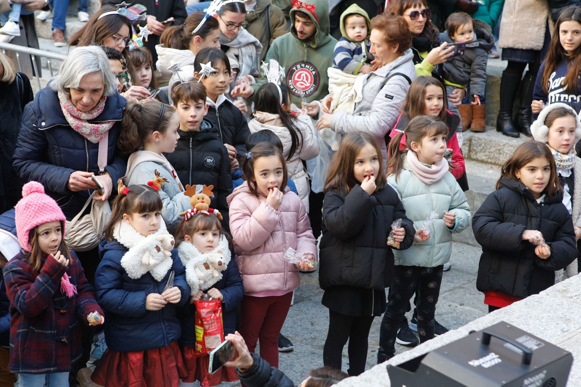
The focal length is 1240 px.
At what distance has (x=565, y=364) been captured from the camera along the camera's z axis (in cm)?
375

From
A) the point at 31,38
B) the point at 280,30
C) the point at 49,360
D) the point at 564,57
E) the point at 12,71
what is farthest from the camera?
the point at 31,38

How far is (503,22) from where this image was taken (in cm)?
1401

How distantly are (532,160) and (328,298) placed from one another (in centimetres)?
155

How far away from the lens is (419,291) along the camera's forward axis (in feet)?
27.5

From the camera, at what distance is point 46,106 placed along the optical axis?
6832mm

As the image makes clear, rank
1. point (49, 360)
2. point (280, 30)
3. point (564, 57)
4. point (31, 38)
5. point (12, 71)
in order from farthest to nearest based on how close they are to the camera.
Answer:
point (31, 38) > point (280, 30) > point (564, 57) > point (12, 71) > point (49, 360)

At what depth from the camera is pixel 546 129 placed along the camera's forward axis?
28.2ft

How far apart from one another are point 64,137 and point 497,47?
1239 cm

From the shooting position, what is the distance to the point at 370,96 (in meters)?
9.70

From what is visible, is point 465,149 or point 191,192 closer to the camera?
point 191,192

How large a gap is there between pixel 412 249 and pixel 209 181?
140 cm

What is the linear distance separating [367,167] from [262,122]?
7.14 feet

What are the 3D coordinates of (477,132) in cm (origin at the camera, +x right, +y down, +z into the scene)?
(221, -72, 1463)

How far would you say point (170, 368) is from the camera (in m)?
6.70

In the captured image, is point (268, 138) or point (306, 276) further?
point (306, 276)

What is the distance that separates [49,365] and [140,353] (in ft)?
1.80

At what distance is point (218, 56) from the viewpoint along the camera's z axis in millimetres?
9000

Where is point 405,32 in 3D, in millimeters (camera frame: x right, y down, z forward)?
(884, -1240, 9516)

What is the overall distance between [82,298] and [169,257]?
51 cm

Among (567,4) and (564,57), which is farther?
(567,4)

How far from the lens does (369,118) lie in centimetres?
946

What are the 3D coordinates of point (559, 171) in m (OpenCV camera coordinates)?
(1.87, -0.15, 8.60)
